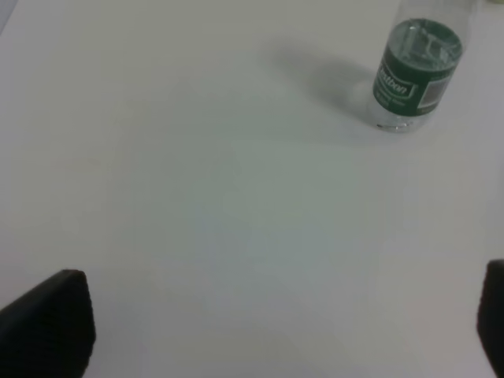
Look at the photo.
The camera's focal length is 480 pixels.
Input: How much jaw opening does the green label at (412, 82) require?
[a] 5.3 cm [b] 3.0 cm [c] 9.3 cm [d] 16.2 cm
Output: a
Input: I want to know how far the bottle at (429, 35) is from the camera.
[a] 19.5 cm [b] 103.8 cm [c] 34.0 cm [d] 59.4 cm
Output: c
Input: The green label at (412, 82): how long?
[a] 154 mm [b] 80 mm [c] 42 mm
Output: b
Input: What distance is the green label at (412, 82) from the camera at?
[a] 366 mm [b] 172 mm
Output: a
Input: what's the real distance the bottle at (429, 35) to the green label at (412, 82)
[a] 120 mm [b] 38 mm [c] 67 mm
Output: b
